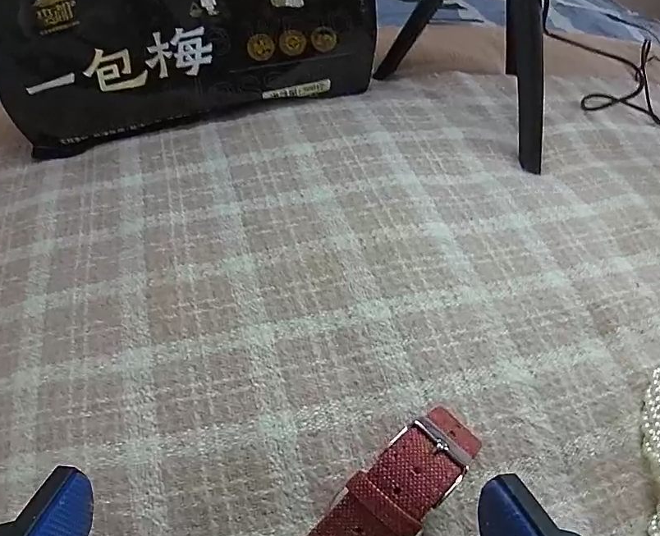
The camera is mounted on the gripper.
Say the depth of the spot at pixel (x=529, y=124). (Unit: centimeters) 29.1 cm
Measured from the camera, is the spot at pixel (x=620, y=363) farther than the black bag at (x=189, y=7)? no
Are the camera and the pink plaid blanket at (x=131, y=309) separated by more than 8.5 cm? yes
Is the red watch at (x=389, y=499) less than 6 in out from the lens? yes
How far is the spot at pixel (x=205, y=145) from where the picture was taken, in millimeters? 288 mm
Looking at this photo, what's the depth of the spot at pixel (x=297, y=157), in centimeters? 28.2 cm
